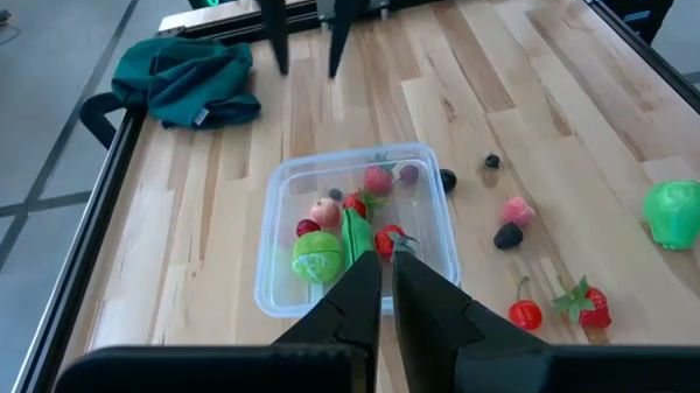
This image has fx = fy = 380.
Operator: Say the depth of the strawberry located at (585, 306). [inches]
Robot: 12.1 in
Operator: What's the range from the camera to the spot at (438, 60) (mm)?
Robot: 590 mm
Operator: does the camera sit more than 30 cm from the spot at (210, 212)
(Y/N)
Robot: Y
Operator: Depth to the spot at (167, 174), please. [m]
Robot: 0.540 m
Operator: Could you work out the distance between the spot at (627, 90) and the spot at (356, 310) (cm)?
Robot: 56.4 cm
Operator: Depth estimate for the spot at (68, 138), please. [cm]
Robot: 233.6 cm
